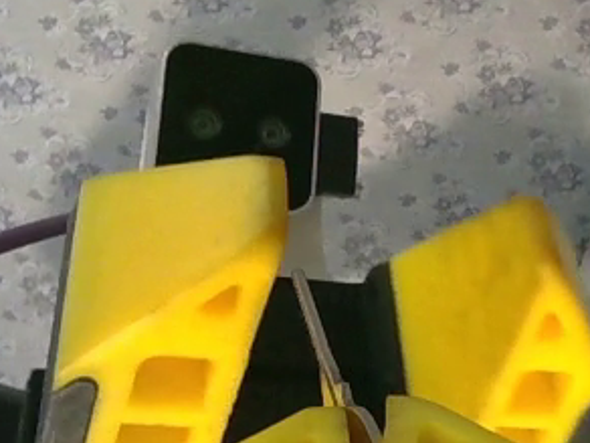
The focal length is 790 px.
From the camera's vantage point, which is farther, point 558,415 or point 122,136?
point 122,136

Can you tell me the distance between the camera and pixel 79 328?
11.0 cm

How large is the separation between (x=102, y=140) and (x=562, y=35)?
391 millimetres

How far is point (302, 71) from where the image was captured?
212mm

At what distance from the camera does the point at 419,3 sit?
24.29 inches

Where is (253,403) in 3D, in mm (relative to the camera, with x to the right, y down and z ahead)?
(-9, 39, 176)

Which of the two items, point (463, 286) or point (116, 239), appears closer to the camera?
point (116, 239)

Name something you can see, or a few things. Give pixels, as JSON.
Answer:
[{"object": "thin silvery metal key", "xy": [314, 340]}]

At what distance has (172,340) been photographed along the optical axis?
4.25 inches

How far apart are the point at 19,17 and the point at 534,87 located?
0.424 meters

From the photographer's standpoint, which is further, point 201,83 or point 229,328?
point 201,83

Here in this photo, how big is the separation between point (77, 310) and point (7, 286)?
25.07 inches

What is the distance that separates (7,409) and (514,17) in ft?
1.671

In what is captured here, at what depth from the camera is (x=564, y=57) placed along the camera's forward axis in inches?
24.53

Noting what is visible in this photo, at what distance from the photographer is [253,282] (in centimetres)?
10.4

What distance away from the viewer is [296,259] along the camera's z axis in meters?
0.209

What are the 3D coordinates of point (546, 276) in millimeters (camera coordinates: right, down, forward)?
(37, 8, 116)

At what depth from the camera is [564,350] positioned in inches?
4.86
